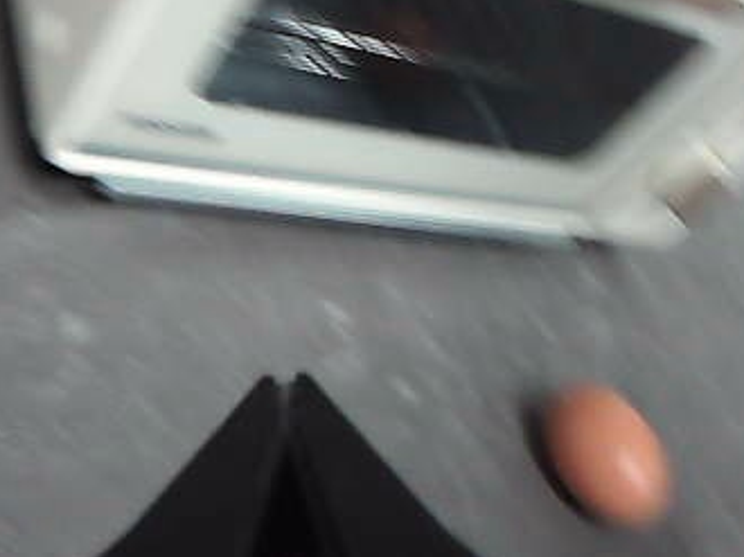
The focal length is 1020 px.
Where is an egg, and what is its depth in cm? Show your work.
Position in the image: (607, 456)
Edge pixels: (554, 486), (650, 426)
Size in the image = √((650 − 554)² + (486 − 426)²) = 113 px
Physical size ≈ 4.8 cm
Distance = focal length × physical size / size in the image = 1020 × 4.8 / 113 = 43.3 cm
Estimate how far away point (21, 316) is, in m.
0.370
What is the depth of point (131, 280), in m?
0.407
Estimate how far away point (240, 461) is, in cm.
9.8
